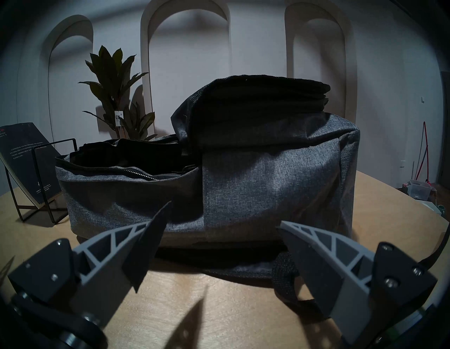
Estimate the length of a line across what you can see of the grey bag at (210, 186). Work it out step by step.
Physical size ≈ 13.9 cm
Edge pixels: (203, 87), (214, 242)
Size in pixels = √((214 − 203)² + (242 − 87)²) = 155 px
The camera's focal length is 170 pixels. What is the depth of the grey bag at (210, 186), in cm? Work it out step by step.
Distance = focal length × physical size / size in pixels = 170 × 13.9 / 155 = 15.2 cm
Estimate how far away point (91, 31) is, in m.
1.35
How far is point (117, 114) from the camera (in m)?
1.31
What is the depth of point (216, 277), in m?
0.17
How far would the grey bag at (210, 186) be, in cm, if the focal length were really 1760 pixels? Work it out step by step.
Distance = focal length × physical size / size in pixels = 1760 × 13.9 / 155 = 157.8 cm
